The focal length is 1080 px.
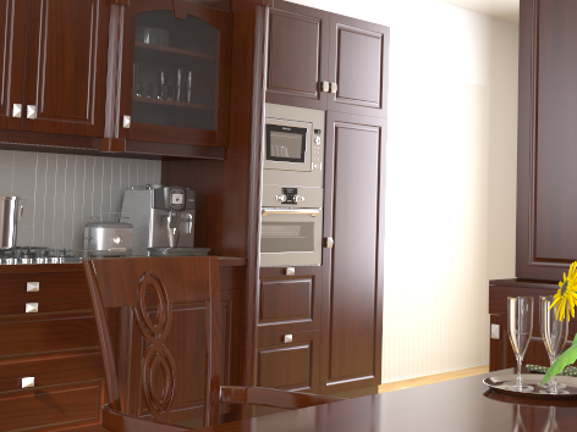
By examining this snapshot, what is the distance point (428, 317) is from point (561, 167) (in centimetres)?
323

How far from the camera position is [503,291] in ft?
12.8

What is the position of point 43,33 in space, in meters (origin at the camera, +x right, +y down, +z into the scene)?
(-0.95, -0.72, 4.26)

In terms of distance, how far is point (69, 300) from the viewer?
424 centimetres

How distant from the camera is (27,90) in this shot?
166 inches

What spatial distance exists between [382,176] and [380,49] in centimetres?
67

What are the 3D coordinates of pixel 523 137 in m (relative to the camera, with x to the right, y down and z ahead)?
(0.89, -0.30, 4.02)

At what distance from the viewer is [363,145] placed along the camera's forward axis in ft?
18.2

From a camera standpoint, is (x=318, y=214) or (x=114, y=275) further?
(x=318, y=214)

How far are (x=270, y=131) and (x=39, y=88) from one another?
1195mm

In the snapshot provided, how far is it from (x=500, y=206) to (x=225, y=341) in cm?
338

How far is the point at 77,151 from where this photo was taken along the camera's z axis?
183 inches

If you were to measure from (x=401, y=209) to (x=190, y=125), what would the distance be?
2290 mm

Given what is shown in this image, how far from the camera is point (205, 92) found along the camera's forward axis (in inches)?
193

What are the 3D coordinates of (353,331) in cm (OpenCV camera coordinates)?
(34, 58, 554)

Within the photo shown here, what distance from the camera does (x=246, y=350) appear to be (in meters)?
4.89

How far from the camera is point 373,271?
5.64m

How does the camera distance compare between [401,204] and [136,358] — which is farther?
[401,204]

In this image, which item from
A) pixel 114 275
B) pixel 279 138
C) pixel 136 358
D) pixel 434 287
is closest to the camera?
pixel 114 275

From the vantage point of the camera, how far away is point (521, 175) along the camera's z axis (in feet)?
13.2

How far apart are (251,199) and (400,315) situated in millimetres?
2211

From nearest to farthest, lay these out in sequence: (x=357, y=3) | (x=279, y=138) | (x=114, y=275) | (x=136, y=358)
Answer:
(x=114, y=275)
(x=136, y=358)
(x=279, y=138)
(x=357, y=3)

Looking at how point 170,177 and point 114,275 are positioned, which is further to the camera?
point 170,177
